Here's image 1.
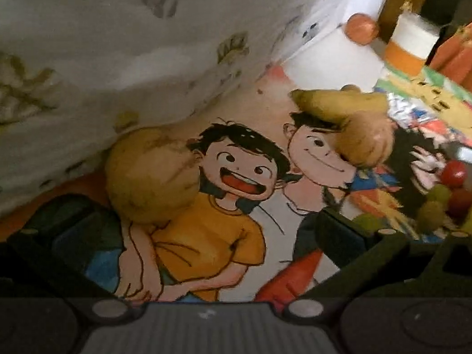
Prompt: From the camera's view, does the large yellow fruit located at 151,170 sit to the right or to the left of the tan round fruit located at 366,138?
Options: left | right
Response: left

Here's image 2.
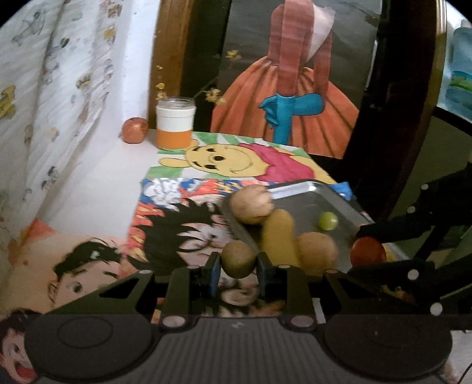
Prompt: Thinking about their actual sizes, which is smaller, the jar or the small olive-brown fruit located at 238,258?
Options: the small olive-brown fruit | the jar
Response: the small olive-brown fruit

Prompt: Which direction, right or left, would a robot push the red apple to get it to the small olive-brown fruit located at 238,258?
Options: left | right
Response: right

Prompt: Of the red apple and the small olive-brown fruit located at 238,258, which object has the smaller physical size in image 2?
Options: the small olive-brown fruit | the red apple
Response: the small olive-brown fruit

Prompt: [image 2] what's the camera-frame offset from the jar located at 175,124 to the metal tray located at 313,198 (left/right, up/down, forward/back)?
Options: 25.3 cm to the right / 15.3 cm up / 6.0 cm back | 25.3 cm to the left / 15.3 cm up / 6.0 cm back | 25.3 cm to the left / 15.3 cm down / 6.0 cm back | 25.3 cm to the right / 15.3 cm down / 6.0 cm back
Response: 25.3 cm to the right / 15.3 cm down / 6.0 cm back

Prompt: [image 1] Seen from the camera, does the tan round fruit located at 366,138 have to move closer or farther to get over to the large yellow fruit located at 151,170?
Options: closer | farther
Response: closer

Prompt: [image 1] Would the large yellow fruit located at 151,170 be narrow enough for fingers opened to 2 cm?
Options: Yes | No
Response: No

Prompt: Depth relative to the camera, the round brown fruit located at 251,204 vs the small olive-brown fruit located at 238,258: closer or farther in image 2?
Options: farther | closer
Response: farther

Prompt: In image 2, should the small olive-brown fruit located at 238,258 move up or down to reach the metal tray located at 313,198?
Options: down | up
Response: up

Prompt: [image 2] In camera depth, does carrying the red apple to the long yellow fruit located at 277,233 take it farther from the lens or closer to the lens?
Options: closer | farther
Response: closer

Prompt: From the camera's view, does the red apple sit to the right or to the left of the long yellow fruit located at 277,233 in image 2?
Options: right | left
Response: left

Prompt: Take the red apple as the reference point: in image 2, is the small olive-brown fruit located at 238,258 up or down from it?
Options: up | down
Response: down

